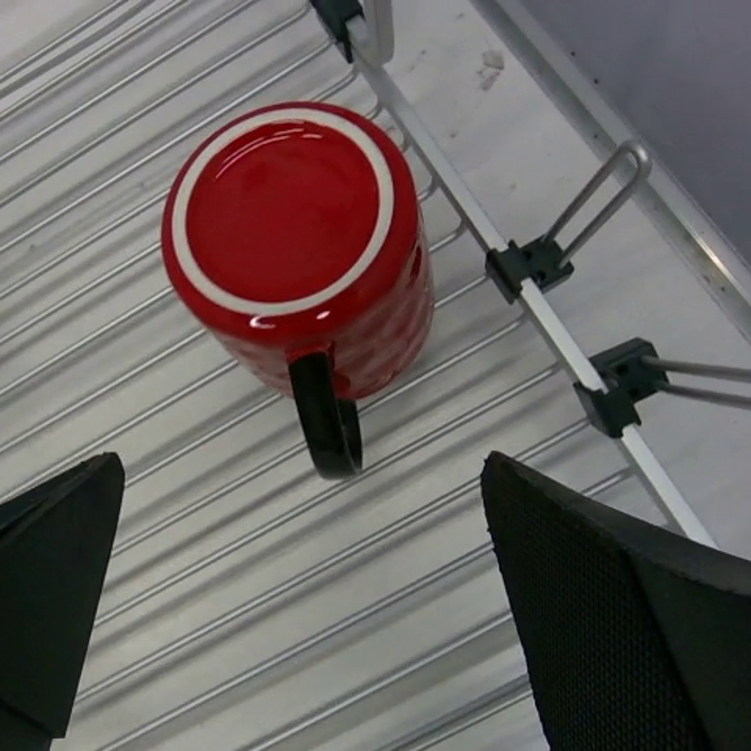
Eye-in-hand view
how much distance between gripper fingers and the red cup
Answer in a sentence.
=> It's 65 millimetres.
